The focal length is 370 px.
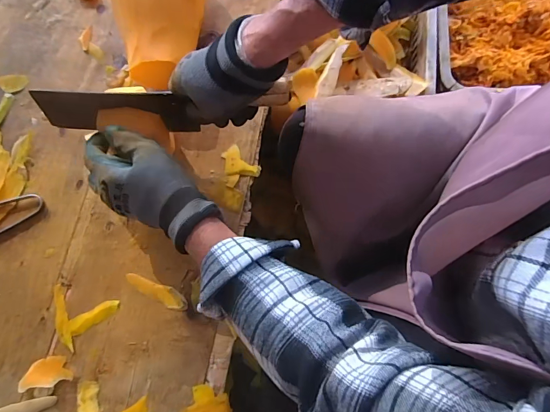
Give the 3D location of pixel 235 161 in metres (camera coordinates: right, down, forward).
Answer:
(-0.053, -0.059, 0.480)

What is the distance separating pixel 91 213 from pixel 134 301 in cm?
12.8

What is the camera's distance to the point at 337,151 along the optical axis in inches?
15.03

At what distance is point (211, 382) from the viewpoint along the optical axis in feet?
1.337

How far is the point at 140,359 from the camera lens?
413 millimetres

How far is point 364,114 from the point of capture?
15.38 inches

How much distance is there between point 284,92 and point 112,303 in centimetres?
31.4

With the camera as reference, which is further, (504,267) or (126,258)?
(126,258)

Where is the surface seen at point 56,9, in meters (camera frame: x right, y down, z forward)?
(-0.332, -0.300, 0.540)

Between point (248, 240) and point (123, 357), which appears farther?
point (123, 357)

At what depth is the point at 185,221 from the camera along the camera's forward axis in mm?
325

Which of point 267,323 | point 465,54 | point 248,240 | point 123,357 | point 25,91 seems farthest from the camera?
point 465,54

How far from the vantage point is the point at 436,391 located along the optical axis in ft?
0.689

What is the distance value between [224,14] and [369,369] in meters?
0.521

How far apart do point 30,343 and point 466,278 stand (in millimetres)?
457

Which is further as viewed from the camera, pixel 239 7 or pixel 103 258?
pixel 239 7

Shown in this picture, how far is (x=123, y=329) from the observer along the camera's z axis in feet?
1.383

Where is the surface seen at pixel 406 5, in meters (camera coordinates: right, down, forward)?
(0.101, -0.155, 0.287)

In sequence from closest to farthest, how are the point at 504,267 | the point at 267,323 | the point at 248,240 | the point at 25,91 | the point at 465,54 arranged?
the point at 504,267, the point at 267,323, the point at 248,240, the point at 25,91, the point at 465,54

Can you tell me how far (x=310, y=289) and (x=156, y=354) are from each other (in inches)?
8.57

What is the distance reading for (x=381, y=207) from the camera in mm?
422

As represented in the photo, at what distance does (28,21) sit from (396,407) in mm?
675

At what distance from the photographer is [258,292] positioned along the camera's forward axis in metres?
0.303
